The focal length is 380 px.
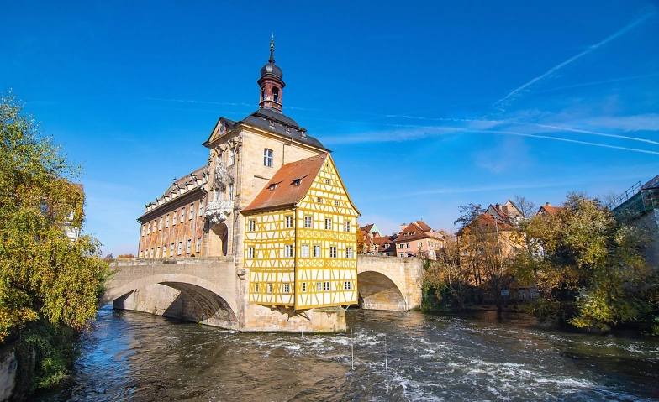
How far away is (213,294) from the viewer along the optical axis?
23219 mm

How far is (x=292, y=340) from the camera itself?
21.3m

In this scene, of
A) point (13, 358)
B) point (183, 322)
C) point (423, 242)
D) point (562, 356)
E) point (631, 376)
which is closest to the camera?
point (13, 358)

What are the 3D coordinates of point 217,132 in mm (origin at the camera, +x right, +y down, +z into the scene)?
(-8374, -5143, 28703)

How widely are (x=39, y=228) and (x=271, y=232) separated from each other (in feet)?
46.1

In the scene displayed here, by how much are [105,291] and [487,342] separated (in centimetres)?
1949

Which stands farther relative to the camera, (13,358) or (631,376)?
(631,376)

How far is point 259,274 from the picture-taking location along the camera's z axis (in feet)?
76.8

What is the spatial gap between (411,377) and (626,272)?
15.0m

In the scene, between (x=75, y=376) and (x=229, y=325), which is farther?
(x=229, y=325)

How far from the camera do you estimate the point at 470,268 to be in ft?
124

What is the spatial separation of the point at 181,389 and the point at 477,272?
104ft

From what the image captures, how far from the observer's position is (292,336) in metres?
22.5

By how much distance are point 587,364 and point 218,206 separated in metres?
21.7

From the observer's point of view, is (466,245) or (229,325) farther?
(466,245)

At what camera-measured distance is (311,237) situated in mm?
22703

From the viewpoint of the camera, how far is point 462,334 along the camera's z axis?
23469 millimetres

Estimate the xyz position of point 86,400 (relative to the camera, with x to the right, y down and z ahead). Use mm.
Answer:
(-7738, 6383, 12273)

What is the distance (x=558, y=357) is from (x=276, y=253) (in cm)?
1505

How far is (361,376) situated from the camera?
595 inches

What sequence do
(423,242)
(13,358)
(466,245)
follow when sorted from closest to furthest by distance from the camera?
(13,358) < (466,245) < (423,242)

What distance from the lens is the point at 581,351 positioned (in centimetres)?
1819

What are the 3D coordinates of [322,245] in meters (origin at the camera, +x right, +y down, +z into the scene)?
(-0.43, 2.69, 23.20)
